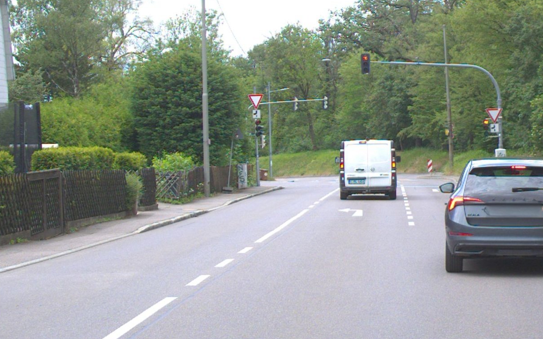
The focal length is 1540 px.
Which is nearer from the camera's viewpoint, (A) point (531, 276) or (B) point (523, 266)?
(B) point (523, 266)

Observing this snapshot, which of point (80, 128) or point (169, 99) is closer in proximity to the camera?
point (80, 128)

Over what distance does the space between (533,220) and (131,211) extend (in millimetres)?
21267

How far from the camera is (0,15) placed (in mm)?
66731

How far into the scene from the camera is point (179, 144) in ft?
196

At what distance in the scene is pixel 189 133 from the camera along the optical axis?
196ft

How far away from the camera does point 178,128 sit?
5981 cm

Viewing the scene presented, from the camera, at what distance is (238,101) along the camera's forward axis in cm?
6072

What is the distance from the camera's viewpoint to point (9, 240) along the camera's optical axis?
87.6 ft

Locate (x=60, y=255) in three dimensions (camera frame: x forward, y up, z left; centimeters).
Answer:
(2619, -145, 357)

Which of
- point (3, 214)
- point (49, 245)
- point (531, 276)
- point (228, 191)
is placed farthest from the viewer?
point (228, 191)

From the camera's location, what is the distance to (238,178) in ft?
206

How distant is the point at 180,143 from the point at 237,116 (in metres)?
2.52

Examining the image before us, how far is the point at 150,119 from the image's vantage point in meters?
60.5

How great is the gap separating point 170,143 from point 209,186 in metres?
7.53

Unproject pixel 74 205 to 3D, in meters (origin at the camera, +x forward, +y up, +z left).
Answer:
(32.32, -0.75, 4.12)

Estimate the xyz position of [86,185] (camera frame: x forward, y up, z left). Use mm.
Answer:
(33246, -343, 3993)

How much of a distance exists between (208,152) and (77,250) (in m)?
31.6

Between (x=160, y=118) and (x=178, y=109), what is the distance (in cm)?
98

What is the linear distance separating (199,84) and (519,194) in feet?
139

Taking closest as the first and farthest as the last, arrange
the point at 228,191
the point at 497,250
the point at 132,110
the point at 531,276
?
the point at 497,250
the point at 531,276
the point at 228,191
the point at 132,110

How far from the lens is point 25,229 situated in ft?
91.7

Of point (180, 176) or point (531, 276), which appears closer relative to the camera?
point (531, 276)
